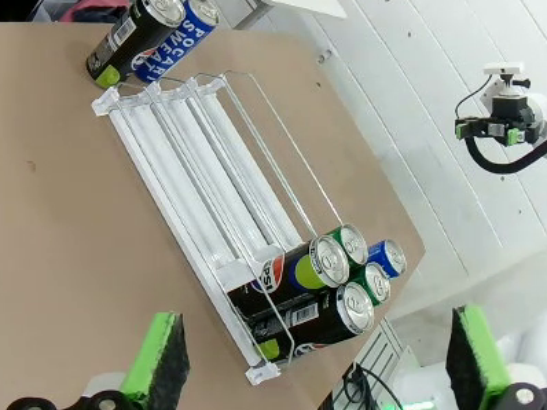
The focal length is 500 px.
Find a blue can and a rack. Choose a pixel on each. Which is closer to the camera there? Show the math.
Blue can: at (204, 15), depth ≈ 59.2 cm
Rack: at (187, 132), depth ≈ 66.3 cm
Depths: 59.2 < 66.3
Closer to the camera: blue can
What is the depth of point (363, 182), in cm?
101.2
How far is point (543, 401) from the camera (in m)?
0.082
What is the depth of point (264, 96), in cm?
87.6
